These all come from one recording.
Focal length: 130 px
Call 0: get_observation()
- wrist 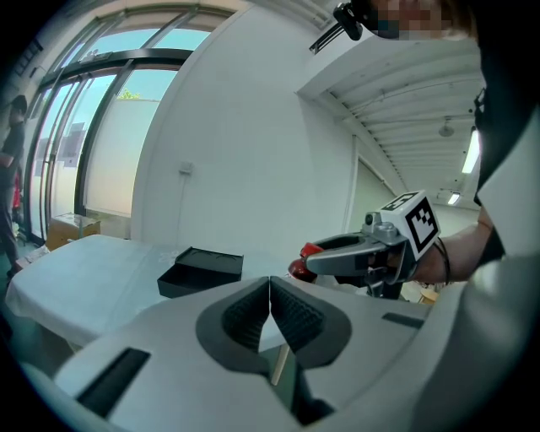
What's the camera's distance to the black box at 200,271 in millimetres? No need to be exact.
395mm
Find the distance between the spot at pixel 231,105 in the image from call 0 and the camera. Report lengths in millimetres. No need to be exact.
866mm
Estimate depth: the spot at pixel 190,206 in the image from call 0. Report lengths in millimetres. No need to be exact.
862mm
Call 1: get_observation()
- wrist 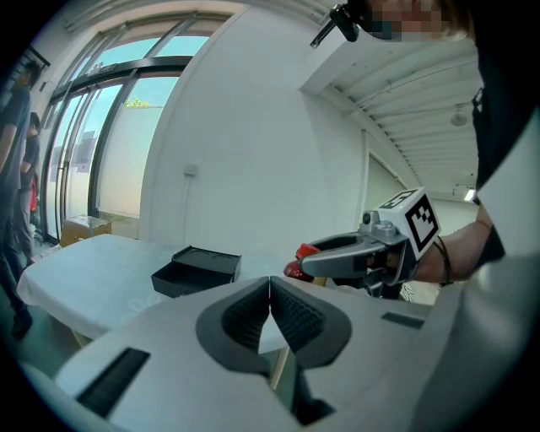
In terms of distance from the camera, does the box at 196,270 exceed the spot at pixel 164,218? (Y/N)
N
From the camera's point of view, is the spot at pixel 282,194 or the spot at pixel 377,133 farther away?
the spot at pixel 377,133
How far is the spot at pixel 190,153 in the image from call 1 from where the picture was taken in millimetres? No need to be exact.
833mm
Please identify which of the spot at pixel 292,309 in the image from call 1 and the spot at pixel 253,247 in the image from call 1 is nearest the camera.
the spot at pixel 292,309 in the image from call 1
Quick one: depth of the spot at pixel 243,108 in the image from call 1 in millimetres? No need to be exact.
906mm
